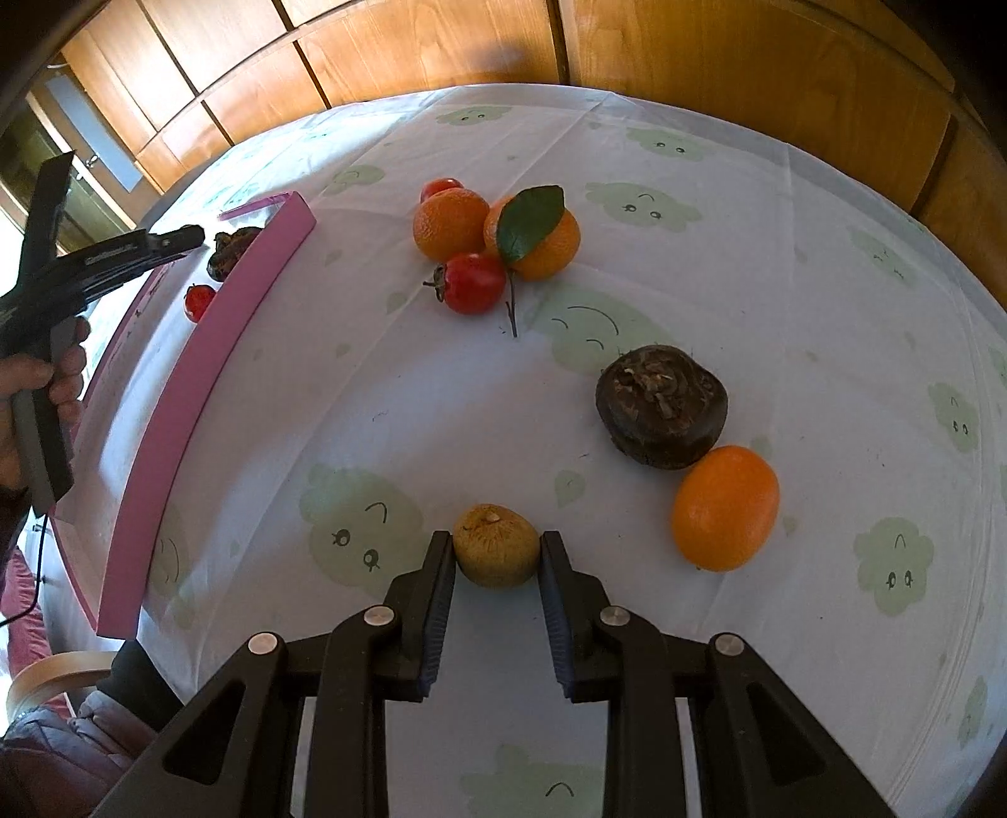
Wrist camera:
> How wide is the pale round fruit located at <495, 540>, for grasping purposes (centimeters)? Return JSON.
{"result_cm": 2.5}
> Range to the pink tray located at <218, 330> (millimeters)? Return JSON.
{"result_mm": 169}
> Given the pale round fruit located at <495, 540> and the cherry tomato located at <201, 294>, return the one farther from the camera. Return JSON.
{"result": "cherry tomato"}
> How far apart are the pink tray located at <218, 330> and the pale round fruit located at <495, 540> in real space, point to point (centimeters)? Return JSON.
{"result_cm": 18.8}
